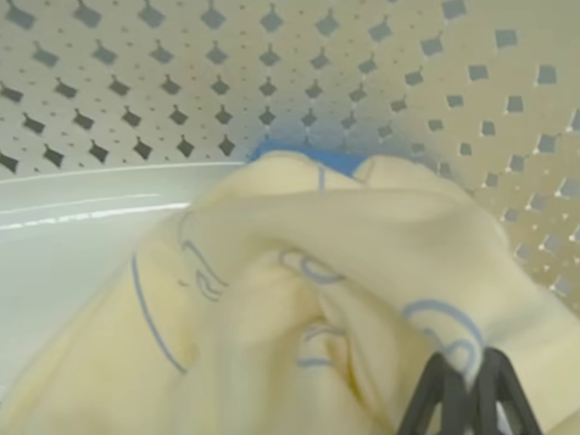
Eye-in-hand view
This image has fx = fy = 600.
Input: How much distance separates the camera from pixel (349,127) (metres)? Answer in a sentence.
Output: The camera is separated from pixel (349,127) by 0.166 metres.
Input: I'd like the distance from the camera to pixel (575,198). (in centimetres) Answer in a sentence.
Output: From the lens, pixel (575,198) is about 13.9 centimetres away.
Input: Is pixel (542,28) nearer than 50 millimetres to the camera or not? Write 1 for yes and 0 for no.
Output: 0
